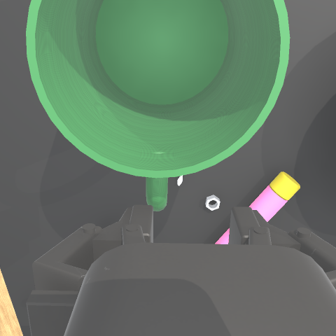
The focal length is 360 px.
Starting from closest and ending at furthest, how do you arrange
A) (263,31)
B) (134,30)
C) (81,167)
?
(263,31) → (134,30) → (81,167)

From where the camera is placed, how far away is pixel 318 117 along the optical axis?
0.248 m

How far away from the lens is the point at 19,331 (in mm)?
1411

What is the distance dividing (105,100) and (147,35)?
2.32 inches

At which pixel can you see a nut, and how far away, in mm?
(213, 206), 272 mm

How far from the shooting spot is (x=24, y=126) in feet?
0.819

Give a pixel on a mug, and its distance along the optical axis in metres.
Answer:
(157, 79), 0.233 metres

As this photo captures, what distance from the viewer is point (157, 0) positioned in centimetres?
21.5

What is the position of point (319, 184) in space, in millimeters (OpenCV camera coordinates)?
(112, 12, 268)

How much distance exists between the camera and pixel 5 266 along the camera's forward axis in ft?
0.973

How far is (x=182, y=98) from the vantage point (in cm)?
23.8

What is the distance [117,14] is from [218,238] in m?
0.178

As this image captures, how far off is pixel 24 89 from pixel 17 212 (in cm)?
9.7

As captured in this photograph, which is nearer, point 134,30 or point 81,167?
point 134,30

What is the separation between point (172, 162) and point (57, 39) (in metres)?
0.067

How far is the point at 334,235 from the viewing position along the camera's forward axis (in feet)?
0.935

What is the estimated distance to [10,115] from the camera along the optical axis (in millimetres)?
247

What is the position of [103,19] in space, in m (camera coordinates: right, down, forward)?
(-0.039, -0.091, 0.219)
